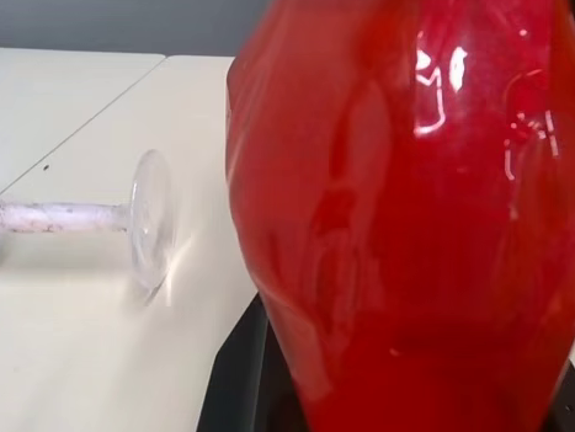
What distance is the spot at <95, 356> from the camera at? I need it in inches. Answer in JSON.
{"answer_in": 9}
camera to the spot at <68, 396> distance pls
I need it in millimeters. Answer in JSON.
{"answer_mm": 205}
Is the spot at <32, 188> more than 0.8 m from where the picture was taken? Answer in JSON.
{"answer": false}
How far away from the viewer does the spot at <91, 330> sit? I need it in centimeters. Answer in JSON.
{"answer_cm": 23}
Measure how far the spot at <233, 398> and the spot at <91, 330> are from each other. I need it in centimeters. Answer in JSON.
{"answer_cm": 19}
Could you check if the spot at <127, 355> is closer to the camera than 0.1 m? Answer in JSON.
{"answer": false}
